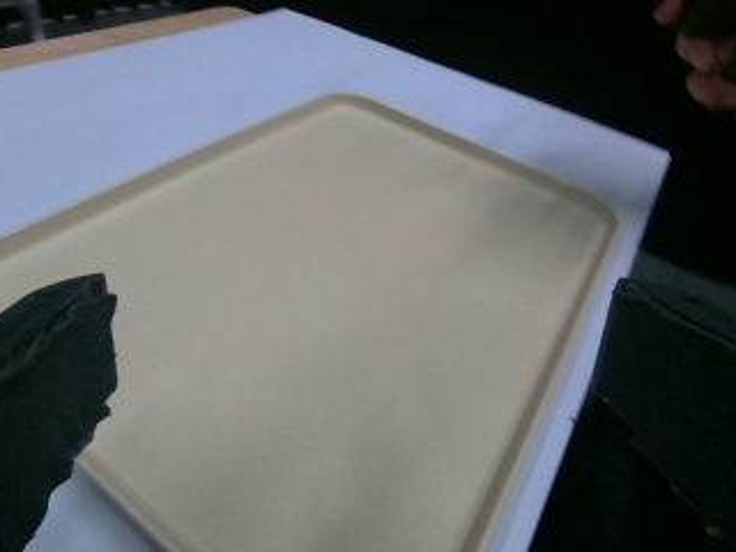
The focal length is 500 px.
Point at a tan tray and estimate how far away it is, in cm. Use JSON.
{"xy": [350, 265], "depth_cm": 30.0}
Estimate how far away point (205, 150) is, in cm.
35.3
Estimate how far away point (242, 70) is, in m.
0.503
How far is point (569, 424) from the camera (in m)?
0.237
